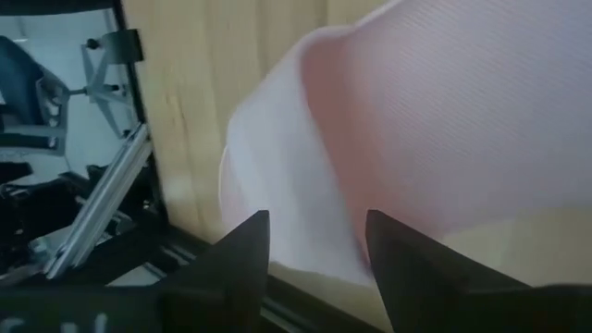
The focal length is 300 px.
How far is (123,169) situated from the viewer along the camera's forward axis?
0.29 m

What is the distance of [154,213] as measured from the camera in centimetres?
32.0

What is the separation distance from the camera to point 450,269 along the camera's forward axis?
0.213 ft

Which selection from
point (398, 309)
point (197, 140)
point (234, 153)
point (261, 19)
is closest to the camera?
point (398, 309)

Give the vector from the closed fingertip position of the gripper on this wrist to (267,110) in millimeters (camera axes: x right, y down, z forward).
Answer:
(-21, -40, 4)

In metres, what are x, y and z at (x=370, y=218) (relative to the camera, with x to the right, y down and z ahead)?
(0.025, 0.017, 0.102)

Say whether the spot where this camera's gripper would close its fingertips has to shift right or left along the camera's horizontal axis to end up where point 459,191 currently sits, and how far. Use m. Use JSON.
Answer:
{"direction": "right", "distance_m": 0.056}

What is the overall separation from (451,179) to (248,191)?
86 millimetres

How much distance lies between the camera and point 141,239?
302mm

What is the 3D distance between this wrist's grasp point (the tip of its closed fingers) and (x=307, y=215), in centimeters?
1.2

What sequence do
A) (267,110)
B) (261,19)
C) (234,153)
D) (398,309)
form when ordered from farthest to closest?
(261,19) → (234,153) → (267,110) → (398,309)

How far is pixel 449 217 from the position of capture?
0.419 ft

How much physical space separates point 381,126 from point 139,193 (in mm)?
274

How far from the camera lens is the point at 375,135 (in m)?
0.12

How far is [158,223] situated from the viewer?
0.32m

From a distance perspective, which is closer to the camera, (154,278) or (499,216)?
(499,216)

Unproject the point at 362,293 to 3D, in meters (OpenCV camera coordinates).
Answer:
(0.040, 0.077, 0.182)

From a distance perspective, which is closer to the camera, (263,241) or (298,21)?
(263,241)

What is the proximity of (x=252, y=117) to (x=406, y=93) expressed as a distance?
0.197 feet

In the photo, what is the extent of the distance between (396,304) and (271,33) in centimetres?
14.3

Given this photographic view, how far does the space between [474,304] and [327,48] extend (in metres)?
0.09

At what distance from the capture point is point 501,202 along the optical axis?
118mm

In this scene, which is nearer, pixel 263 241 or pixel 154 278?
pixel 263 241

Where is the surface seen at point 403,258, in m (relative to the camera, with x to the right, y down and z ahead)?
(0.028, 0.024, 0.079)

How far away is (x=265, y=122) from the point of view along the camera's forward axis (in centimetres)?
11.5

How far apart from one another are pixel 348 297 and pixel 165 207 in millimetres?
217

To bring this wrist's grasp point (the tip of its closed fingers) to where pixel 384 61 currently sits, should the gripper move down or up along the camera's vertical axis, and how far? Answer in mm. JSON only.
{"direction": "up", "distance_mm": 59}
